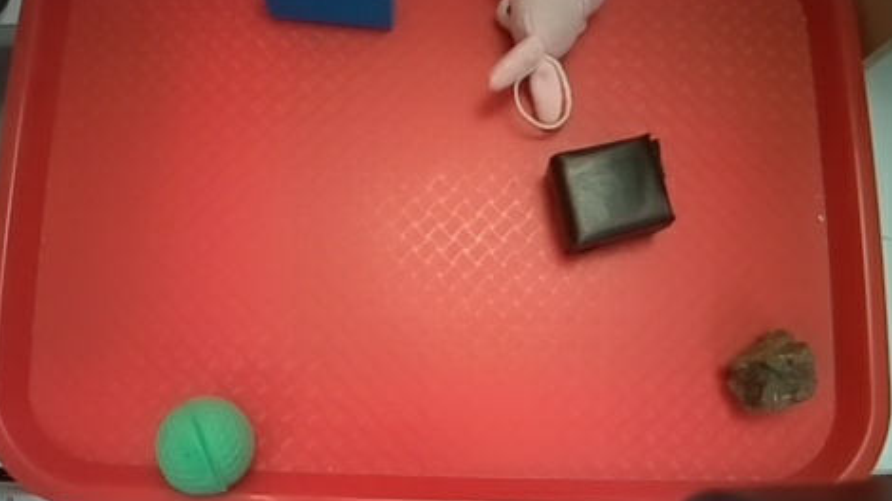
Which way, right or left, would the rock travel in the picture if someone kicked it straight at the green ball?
left
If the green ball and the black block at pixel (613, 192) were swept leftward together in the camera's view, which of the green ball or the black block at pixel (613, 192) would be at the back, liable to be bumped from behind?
the black block
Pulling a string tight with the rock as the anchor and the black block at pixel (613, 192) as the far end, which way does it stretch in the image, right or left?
left
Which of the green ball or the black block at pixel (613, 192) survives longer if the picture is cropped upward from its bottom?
the black block
